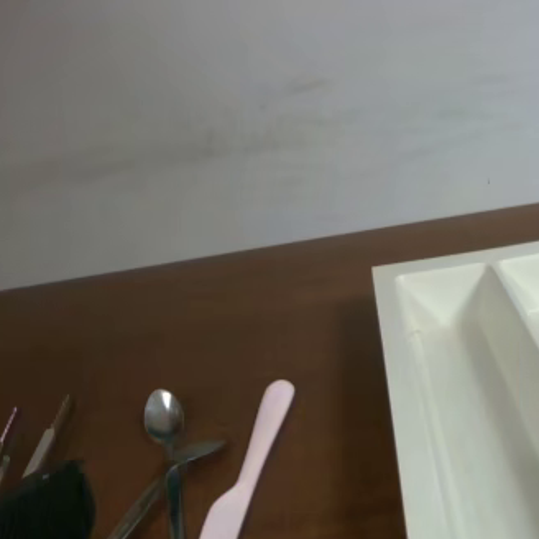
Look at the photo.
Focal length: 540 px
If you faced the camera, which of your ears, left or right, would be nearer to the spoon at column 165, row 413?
right
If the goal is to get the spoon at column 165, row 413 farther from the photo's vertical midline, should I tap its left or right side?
right
